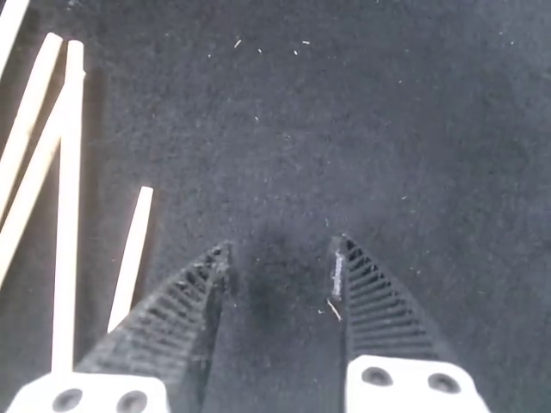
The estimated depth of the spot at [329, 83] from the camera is 15.0 cm.
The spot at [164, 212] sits 13.8 cm from the camera.
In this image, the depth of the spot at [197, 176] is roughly 14.1 cm.
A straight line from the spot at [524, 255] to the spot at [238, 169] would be 11.6 cm long.
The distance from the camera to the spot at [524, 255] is 15.3 cm.
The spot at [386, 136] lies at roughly 15.1 cm from the camera.
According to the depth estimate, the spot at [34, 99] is 13.2 cm from the camera.
